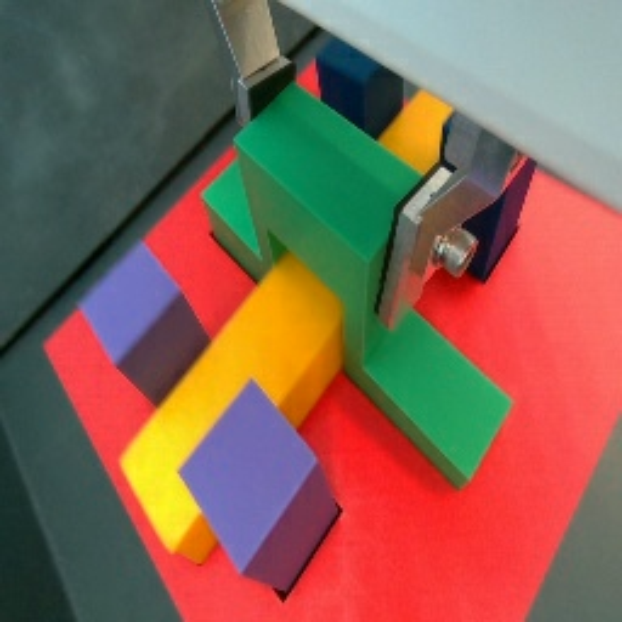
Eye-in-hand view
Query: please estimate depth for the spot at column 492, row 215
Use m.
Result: It's roughly 0.153 meters from the lens.
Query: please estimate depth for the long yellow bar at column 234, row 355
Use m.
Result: It's roughly 0.156 meters from the lens.
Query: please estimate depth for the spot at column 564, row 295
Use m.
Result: It's roughly 0.171 meters from the lens.
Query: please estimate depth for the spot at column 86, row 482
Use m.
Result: It's roughly 0.233 meters from the lens.
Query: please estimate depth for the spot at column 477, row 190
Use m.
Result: It's roughly 0.100 meters from the lens.
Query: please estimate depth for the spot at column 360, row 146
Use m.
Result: It's roughly 0.136 meters from the lens.
